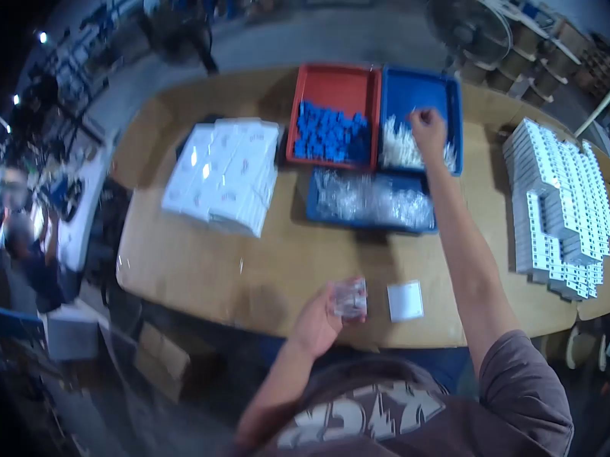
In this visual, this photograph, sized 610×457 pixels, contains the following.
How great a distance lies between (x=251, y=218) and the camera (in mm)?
565

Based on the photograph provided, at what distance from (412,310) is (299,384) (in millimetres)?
334

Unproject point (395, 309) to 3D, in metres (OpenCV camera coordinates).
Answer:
(0.219, 0.199, 0.521)

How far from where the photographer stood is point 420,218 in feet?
1.817

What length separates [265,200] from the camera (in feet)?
2.089

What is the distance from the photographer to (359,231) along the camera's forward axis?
580mm

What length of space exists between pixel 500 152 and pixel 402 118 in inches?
16.51

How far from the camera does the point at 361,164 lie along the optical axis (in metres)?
0.599

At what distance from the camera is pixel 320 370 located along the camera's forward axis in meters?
0.471

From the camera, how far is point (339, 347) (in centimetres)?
61.0

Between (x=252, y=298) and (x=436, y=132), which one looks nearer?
(x=436, y=132)

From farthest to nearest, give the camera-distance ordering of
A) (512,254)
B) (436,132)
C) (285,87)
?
(285,87)
(512,254)
(436,132)

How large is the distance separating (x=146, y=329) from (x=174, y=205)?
3.130 ft

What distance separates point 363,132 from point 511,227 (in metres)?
0.550

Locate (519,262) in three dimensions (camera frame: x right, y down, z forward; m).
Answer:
(0.626, 0.097, 0.472)

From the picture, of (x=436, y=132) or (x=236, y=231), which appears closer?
(x=436, y=132)

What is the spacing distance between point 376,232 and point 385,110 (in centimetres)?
34.4

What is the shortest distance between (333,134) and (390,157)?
0.167m

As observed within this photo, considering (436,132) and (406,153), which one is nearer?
(436,132)

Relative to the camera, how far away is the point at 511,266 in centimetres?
49.2

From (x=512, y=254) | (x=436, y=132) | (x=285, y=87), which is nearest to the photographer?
(x=436, y=132)

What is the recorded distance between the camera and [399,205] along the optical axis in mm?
571

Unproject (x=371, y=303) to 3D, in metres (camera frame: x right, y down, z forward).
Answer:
(0.162, 0.185, 0.544)
